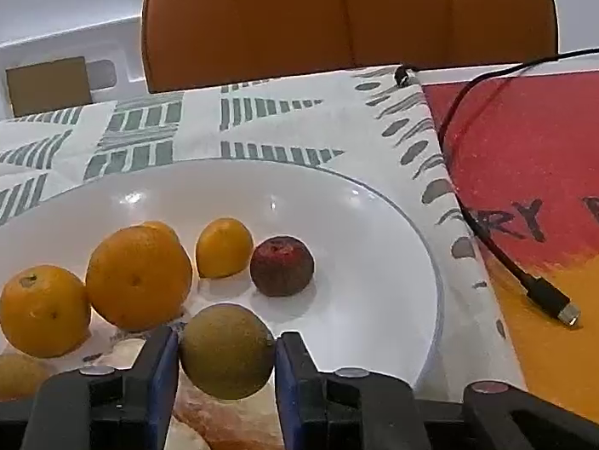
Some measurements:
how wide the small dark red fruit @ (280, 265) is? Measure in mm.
26
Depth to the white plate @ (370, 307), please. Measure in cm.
22.4
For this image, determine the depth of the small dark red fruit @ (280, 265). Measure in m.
0.255
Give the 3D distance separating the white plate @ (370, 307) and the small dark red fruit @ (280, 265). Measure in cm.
4.5
